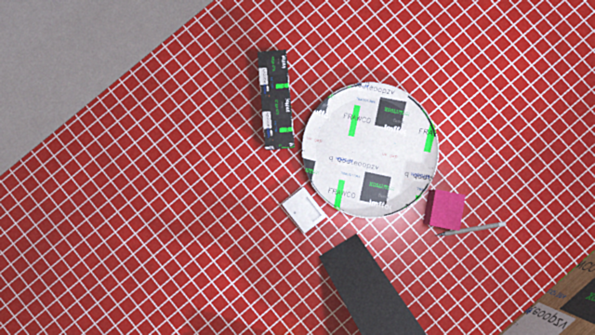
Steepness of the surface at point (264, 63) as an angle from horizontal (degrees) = 0
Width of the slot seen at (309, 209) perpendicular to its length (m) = 0.02
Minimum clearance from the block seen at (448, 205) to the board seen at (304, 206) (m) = 0.17
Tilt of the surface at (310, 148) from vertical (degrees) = 70
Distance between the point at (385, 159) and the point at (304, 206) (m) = 0.16
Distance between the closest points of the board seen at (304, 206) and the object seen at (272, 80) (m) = 0.07
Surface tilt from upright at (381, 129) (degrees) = 90
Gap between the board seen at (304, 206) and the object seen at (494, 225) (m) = 0.19
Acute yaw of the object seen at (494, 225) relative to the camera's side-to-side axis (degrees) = 10
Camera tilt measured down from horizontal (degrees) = 86
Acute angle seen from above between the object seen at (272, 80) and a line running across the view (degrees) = 85
